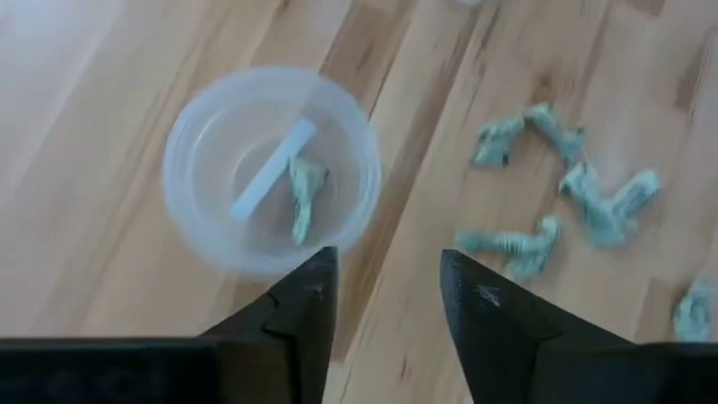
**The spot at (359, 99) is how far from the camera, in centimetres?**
24.5 centimetres

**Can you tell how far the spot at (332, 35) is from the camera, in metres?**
0.248 metres

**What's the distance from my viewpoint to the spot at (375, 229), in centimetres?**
23.6 centimetres

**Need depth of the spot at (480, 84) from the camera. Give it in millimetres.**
256 millimetres

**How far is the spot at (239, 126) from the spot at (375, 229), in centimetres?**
11.0 centimetres

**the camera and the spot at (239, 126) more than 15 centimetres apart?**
yes

